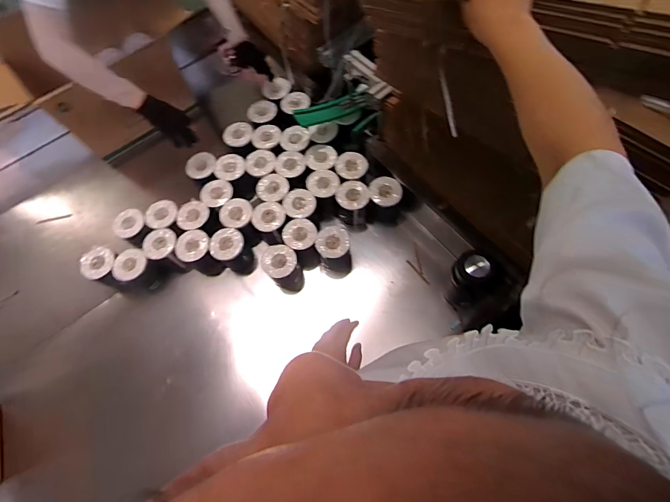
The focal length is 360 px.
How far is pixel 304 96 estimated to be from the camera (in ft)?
3.898

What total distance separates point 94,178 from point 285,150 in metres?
0.724

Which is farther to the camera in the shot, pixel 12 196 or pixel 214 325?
pixel 12 196

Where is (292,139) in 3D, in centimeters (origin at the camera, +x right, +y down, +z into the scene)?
(-13.1, -34.5, 110.9)

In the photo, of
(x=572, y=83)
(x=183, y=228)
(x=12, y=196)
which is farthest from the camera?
(x=12, y=196)

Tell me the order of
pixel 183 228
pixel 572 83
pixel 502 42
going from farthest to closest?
pixel 183 228, pixel 502 42, pixel 572 83

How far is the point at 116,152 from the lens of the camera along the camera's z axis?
4.180 feet

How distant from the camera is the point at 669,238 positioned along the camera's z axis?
285 millimetres

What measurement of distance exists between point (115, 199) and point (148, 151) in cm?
20.5

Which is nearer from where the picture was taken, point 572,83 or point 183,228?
point 572,83

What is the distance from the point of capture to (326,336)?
2.069 feet

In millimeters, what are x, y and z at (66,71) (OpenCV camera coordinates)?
(-664, -443, 888)

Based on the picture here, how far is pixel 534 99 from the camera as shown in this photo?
0.411m

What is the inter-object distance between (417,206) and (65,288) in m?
1.104

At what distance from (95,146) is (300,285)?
88.3cm

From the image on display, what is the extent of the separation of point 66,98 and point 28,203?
1.254 ft

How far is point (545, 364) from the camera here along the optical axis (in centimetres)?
25.0

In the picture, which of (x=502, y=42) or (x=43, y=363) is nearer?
(x=502, y=42)

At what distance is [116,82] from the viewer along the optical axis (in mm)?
934

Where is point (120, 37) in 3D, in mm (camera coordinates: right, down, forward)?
(-683, -680, 1143)

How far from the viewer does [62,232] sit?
1151 millimetres

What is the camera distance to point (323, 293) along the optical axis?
3.731 ft

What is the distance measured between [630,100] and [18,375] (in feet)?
5.151
